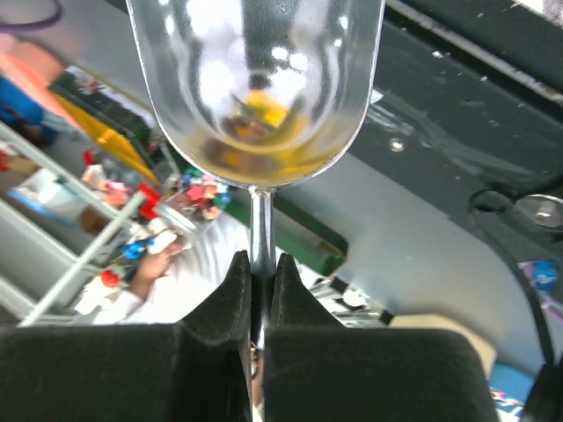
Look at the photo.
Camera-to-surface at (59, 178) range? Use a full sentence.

From where the picture was taken, the surface at (59, 178) is about 190.1 centimeters away.

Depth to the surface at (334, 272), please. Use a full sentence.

The surface at (334, 272) appears at a camera distance of 55.0 centimeters.

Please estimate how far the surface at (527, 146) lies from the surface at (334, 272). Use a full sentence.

Between the surface at (527, 146) and the surface at (334, 272), the distance is 38.9 centimeters.

